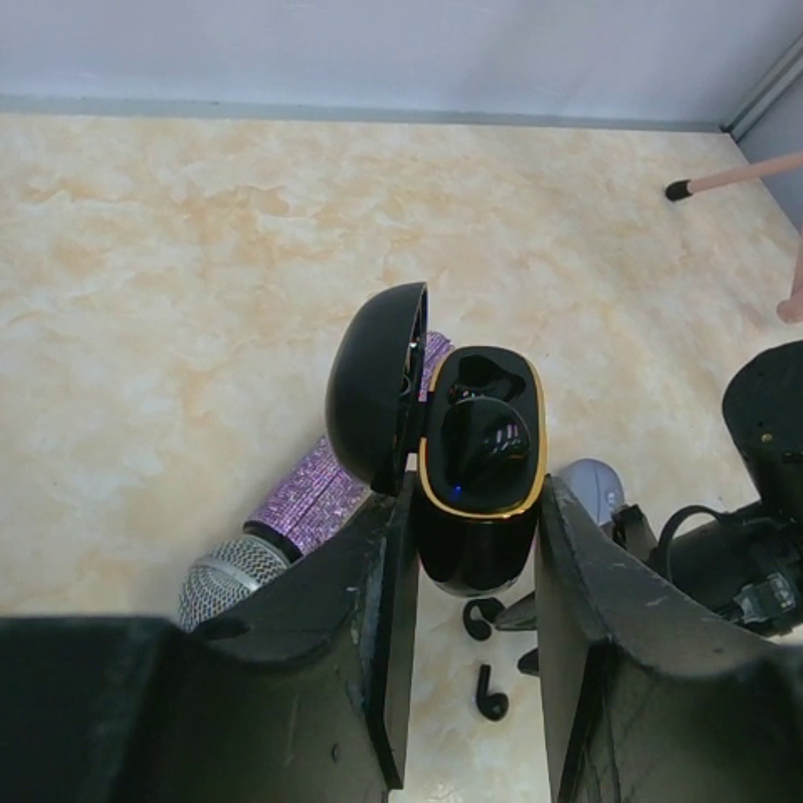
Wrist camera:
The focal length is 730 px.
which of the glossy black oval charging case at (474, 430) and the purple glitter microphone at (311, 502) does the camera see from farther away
the purple glitter microphone
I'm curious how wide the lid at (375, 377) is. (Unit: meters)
0.015 m
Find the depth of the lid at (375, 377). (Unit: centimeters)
12.1 cm
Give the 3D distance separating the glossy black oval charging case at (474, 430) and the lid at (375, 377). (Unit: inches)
0.7 in
